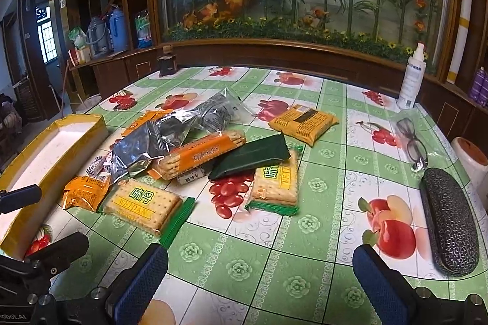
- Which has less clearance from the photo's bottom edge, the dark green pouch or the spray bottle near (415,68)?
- The dark green pouch
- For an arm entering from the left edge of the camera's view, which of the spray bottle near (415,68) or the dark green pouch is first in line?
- The dark green pouch
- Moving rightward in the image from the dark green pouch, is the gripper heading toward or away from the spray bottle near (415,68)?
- Toward
